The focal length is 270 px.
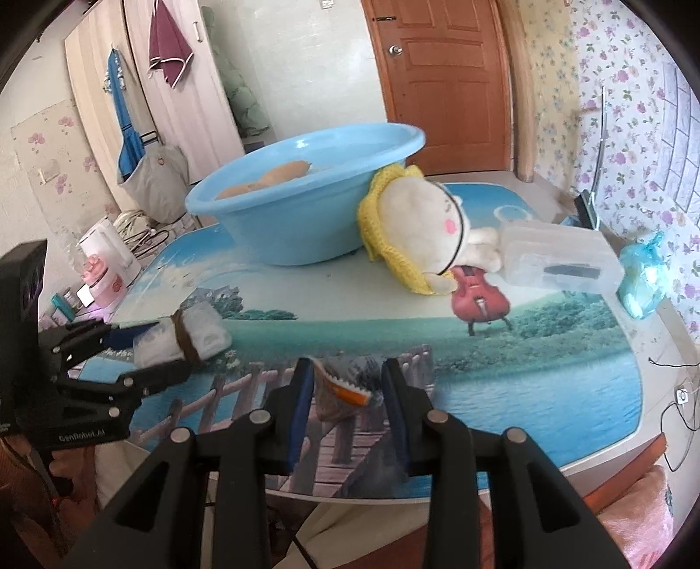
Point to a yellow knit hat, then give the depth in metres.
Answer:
[372,211], 0.165 metres

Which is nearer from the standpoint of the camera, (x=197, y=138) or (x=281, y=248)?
(x=281, y=248)

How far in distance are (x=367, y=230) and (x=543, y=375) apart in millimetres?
143

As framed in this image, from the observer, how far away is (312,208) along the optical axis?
0.600 ft

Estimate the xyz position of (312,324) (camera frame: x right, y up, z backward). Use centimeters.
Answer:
(-2.5, -2.1, -19.4)

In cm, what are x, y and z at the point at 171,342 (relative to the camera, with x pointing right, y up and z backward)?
(-12.8, -3.4, -16.4)

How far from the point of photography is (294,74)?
3.629 ft

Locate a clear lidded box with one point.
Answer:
(560, 263)

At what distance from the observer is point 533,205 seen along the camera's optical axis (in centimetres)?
117.9

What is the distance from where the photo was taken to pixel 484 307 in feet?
0.563

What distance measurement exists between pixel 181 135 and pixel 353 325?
1030mm

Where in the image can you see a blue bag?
(643,280)

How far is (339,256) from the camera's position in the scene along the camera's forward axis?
0.247m

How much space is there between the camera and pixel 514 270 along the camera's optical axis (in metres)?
0.170

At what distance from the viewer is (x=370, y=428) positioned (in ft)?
0.427

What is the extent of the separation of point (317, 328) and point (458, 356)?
98 millimetres

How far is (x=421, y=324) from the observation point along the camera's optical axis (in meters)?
0.174

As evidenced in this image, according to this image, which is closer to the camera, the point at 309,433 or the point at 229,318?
the point at 309,433

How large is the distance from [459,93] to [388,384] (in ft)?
5.893
